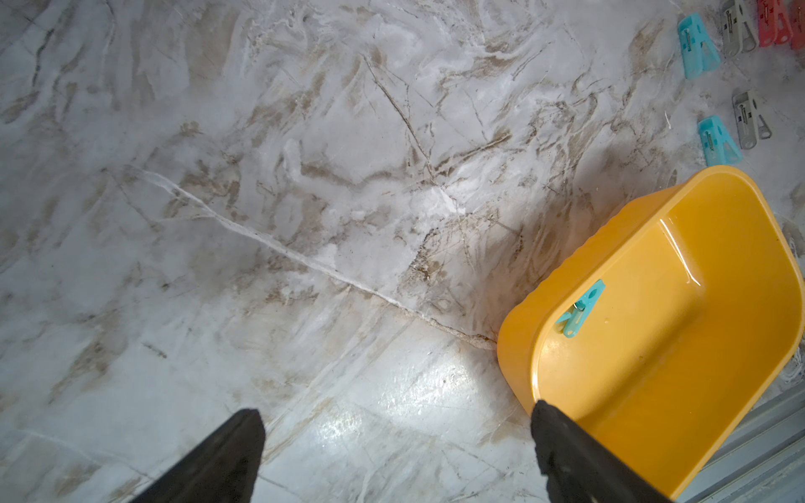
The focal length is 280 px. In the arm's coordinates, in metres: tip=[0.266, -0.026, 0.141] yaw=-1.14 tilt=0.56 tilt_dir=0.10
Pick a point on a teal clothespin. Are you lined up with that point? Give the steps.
Teal clothespin: pixel (700, 55)
Spot straight below the gripper: (365, 338)
Offset right in the image ≈ 0.328 m
Offset up in the image ≈ 0.250 m
Image right, in the arm's axes = (cos(yaw), sin(yaw)) = (cos(-1.14), sin(-1.14)) = (0.418, -0.909)
Image up, in the arm's axes = (-sin(yaw), cos(yaw)) = (0.909, 0.418)
Move = offset right · image right + offset up · image up = 0.328 · (0.418, -0.909) + 0.250 · (0.909, 0.418) = (0.364, -0.194) m
Goal = tip + move = (0.266, -0.026) + (0.364, -0.194) = (0.630, -0.220) m
Distance to move = √(0.364² + (-0.194)²) = 0.412 m
Lined up (within 0.02 m)? 0.412 ≥ 0.02, so no
